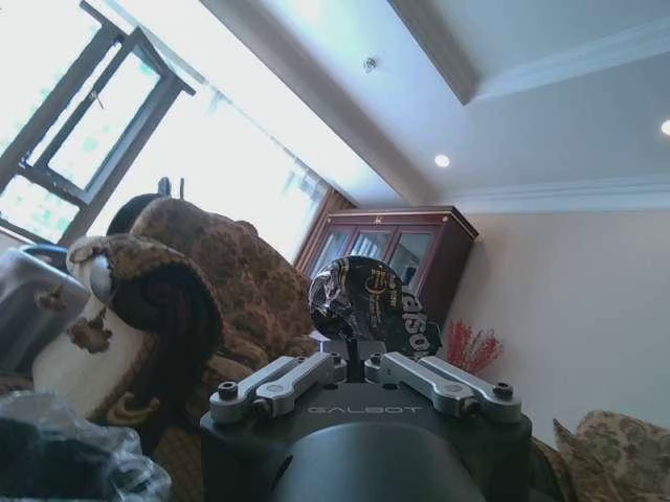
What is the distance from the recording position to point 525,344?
8.679ft

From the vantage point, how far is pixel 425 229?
3.209 m

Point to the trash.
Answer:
(369, 303)

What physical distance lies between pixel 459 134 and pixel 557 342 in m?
1.585

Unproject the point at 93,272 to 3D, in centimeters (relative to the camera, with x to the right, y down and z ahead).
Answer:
(-64.6, 5.2, 111.1)

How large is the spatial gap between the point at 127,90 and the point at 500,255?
3.264m

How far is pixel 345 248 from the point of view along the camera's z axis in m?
3.806

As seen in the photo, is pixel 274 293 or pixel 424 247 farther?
pixel 424 247

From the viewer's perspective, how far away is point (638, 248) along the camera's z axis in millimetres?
2460

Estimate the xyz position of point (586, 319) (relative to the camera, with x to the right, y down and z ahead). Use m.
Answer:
(1.551, 0.400, 2.458)

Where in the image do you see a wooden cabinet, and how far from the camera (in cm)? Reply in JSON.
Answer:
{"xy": [387, 246], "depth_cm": 343.1}

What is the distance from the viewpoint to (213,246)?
1.717 meters

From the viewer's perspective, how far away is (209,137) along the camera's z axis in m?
3.647

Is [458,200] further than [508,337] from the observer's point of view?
Yes

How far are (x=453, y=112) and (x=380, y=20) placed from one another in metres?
0.815

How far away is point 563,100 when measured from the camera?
7.725ft

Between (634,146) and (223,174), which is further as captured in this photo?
(223,174)

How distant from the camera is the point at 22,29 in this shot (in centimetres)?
283.0

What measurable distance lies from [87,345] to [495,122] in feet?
8.903
